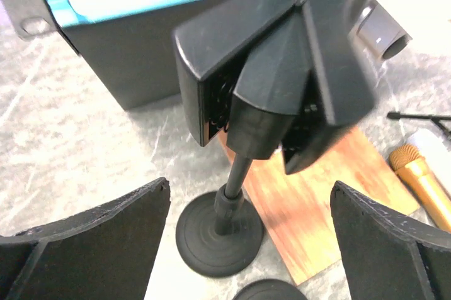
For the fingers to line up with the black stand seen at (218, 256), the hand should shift 5 centimeters to the left.
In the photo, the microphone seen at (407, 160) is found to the right of the gripper.
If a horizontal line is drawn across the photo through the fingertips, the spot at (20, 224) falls below it.
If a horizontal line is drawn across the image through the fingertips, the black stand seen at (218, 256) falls below it.
